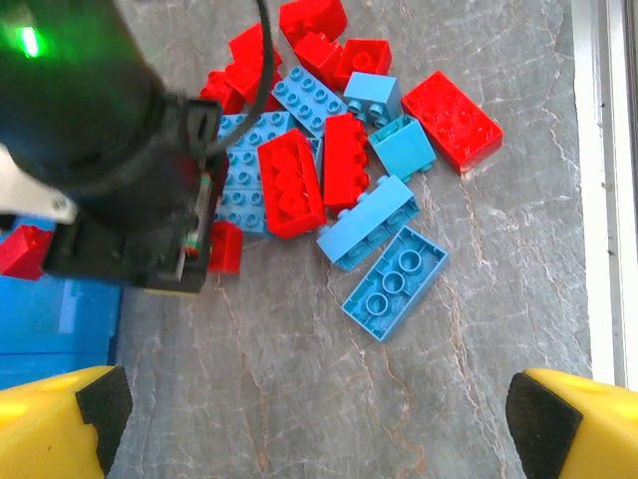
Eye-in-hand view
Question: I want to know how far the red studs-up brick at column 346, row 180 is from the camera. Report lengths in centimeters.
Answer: The red studs-up brick at column 346, row 180 has a depth from the camera of 24.8 cm.

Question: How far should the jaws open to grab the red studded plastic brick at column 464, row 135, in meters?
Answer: The true width of the red studded plastic brick at column 464, row 135 is 0.034 m.

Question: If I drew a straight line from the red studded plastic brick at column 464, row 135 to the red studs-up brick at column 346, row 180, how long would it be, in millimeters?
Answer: Between the red studded plastic brick at column 464, row 135 and the red studs-up brick at column 346, row 180, the distance is 77 mm.

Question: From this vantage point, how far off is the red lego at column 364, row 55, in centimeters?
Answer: In camera coordinates, the red lego at column 364, row 55 has a depth of 27.9 cm.

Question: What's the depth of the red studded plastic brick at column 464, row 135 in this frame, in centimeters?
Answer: In camera coordinates, the red studded plastic brick at column 464, row 135 has a depth of 24.1 cm.

